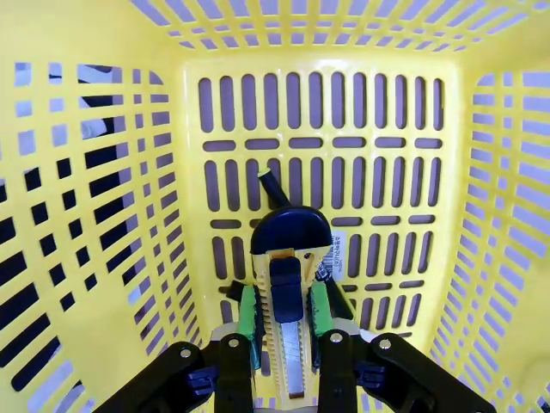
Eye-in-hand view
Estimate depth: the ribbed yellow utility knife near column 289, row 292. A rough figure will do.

136 millimetres

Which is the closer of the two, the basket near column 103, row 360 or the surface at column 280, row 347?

the basket near column 103, row 360

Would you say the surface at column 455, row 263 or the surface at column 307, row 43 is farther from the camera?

the surface at column 455, row 263

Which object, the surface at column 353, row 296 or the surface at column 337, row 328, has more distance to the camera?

the surface at column 353, row 296

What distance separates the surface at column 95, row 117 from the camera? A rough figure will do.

111 millimetres

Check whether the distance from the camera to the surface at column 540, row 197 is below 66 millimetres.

no

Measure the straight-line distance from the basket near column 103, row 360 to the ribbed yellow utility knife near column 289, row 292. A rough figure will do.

92 millimetres

